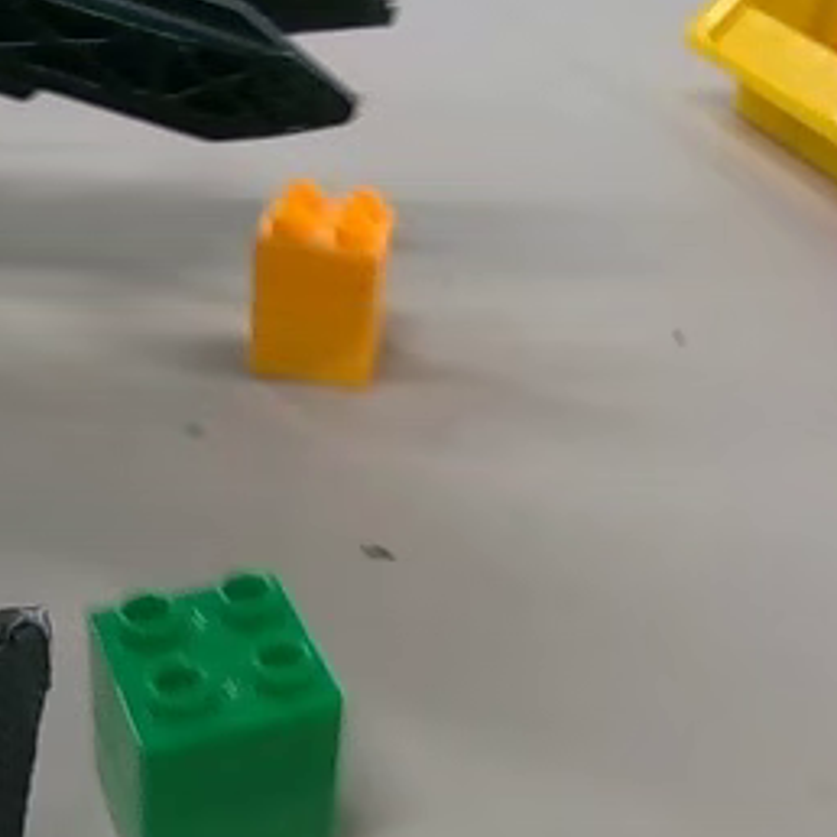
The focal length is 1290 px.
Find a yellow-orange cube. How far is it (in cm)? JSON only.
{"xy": [316, 313], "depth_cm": 30.2}
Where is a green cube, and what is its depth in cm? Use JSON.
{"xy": [215, 702], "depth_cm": 18.1}
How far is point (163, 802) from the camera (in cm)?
18.1
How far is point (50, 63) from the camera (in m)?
0.276
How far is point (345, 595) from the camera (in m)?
0.255
